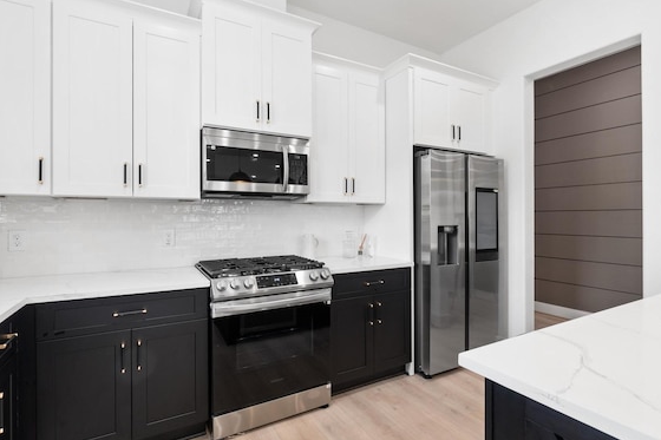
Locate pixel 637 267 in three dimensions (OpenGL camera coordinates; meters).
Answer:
(3.20, -0.49, -3.88)

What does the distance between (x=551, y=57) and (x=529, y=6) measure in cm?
56

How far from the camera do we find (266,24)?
99.0 inches

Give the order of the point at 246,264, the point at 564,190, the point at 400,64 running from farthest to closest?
the point at 564,190 > the point at 400,64 > the point at 246,264

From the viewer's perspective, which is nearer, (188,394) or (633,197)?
(188,394)

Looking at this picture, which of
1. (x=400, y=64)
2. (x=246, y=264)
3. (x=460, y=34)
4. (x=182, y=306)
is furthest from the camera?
(x=460, y=34)

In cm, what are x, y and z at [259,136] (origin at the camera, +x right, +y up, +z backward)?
(-50, 59, -251)

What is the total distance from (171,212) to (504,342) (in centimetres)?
229

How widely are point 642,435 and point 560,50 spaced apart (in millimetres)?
3307

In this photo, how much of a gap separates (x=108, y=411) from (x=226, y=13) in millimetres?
2456

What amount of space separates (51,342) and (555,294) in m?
5.07

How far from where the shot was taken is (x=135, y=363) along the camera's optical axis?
187cm

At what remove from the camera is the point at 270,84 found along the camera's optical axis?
100 inches

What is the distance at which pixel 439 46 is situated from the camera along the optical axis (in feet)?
13.2

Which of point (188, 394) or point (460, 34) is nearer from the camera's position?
point (188, 394)

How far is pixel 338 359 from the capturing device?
260cm

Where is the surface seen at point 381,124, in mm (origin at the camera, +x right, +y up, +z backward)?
(456, 859, -3265)

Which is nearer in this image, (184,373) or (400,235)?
(184,373)

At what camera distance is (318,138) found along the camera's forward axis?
116 inches

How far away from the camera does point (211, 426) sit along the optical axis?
2.08 m

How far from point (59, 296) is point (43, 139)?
2.94ft

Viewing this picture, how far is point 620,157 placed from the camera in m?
4.02

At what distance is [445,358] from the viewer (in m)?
2.99
